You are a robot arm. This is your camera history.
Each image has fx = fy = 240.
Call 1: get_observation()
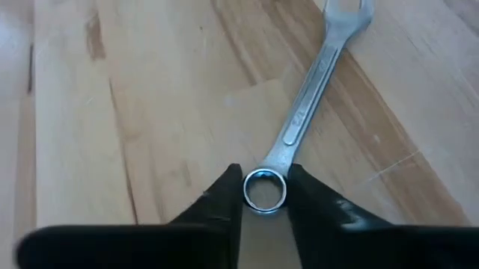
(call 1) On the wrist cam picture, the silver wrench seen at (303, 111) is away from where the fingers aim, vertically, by 0.03 m up.
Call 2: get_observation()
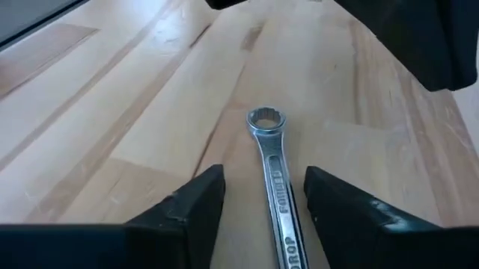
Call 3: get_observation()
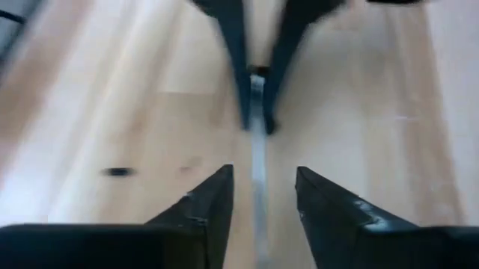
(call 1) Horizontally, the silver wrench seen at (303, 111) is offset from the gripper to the right.
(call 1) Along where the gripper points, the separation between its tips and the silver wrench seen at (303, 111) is 0.01 m.
